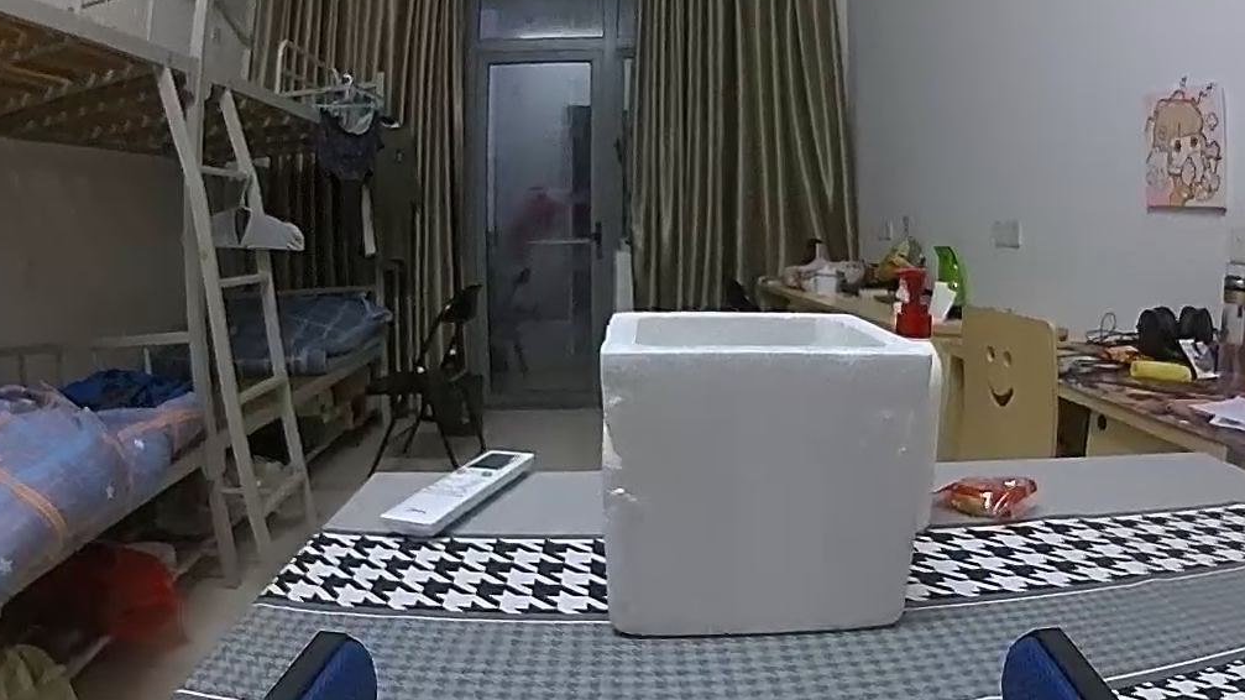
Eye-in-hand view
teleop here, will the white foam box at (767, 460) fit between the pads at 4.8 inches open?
No.
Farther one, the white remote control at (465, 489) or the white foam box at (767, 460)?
The white remote control.
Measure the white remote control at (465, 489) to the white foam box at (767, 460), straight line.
Around 12.0 inches.
